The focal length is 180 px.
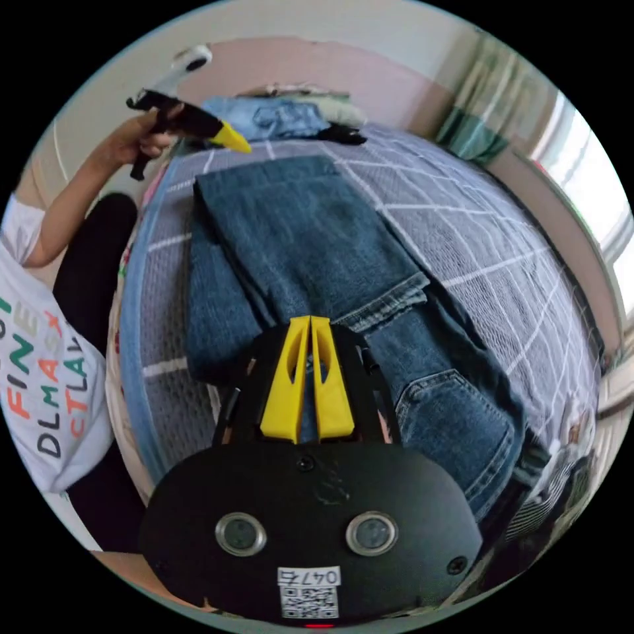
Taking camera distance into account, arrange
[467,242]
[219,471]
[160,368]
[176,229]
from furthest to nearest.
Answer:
[467,242]
[176,229]
[160,368]
[219,471]

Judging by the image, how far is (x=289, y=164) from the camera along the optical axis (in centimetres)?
29.9

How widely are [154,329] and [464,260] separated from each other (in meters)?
0.578

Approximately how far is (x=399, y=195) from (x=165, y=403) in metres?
0.604

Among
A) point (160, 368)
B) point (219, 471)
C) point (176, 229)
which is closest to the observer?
point (219, 471)

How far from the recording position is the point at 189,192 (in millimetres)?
292

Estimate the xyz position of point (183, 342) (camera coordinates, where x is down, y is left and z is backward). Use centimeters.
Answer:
(2.5, 16.5, -18.9)

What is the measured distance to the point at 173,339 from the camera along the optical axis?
18.8cm

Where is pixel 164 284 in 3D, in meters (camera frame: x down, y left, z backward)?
(-0.055, 0.226, -0.211)

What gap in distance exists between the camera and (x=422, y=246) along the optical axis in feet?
1.022

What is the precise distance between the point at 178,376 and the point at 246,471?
196 millimetres

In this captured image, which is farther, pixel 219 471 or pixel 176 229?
pixel 176 229

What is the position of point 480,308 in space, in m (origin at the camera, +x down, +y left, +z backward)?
(-0.026, -0.319, -0.281)

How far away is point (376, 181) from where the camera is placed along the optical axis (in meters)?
0.385

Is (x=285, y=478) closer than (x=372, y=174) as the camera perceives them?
Yes

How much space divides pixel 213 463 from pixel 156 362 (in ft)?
0.706

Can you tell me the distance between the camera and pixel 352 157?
438mm

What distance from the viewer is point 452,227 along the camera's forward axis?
36.4 cm

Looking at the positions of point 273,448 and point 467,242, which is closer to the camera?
point 273,448

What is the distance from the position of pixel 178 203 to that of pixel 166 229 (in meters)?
0.089

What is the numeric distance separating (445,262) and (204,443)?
47.8 cm

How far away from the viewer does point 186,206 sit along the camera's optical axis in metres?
0.273

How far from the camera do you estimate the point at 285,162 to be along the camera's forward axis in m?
0.302
